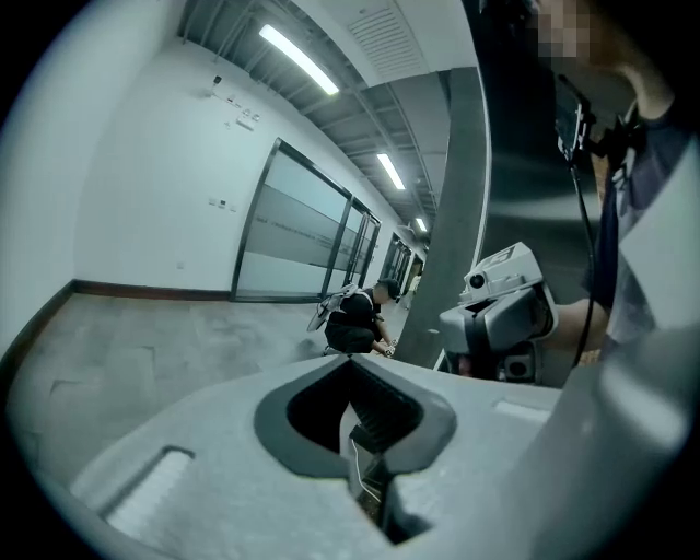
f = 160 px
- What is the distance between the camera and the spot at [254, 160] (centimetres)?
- Depth: 182 cm.
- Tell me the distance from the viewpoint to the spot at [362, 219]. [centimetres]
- The camera is 420 cm from the spot at [362, 219].
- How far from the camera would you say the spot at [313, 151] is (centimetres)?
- 249 cm or so.
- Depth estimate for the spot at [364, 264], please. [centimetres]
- It's 474 cm away.
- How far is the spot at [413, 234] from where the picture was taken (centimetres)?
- 493 cm from the camera.
